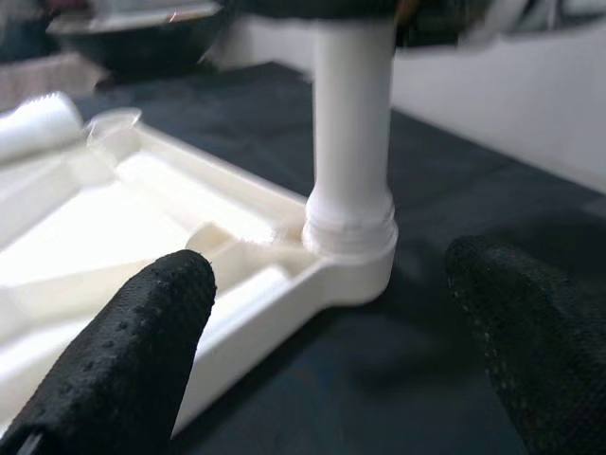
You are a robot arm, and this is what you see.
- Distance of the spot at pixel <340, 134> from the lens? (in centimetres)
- Looks like 20.5 centimetres.
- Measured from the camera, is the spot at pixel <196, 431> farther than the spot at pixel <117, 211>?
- no
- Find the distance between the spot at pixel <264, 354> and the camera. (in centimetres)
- I'd say 21.8 centimetres.
